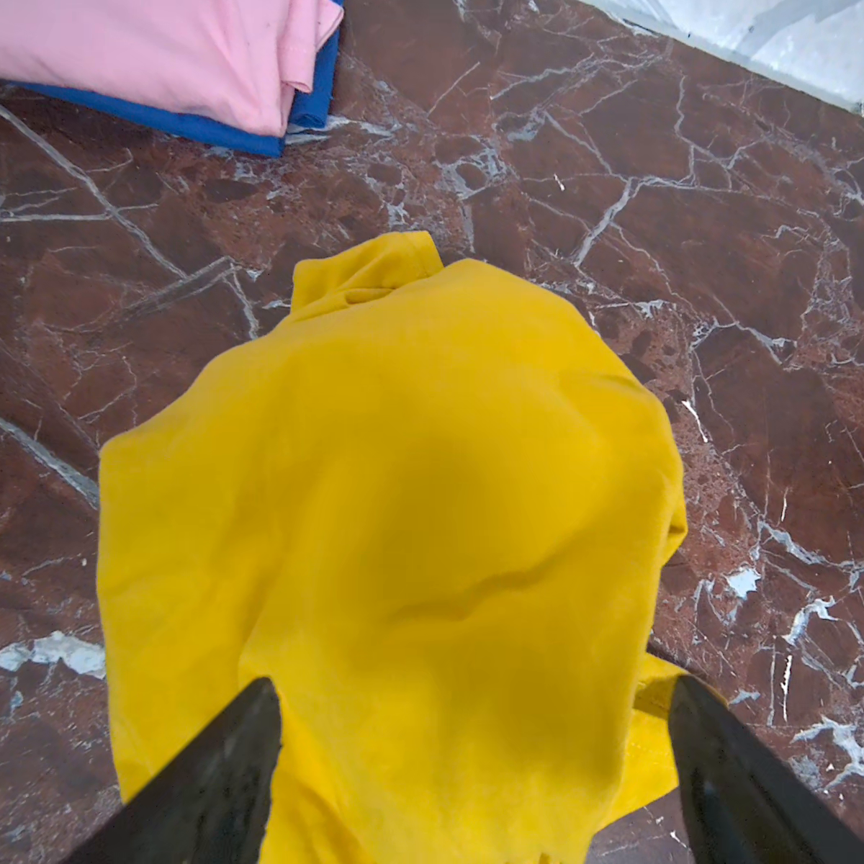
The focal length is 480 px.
Give the lateral move that would center the gripper on the folded blue t-shirt at pixel [233, 137]. In inches, please. Answer: 5.1 inches to the left
how far is the folded pink t-shirt at pixel [83, 52] off the gripper centerline, left or right? In inches, please. Answer: 7.4 inches to the left
What is the projected distance from the fingertips to the folded pink t-shirt at pixel [83, 52] along the approach direction? In inches, please. Answer: 9.1 inches
My camera shows the folded pink t-shirt at pixel [83, 52]; should I move up or down in this frame to point straight at it? Answer: up
Quick one: depth of the folded blue t-shirt at pixel [233, 137]? In inches, please. Answer: 10.7 inches
How far is the folded blue t-shirt at pixel [233, 137] from the tool's pointing line, up or down, in the wrist camera image? In inches, please. Answer: 4.1 inches up
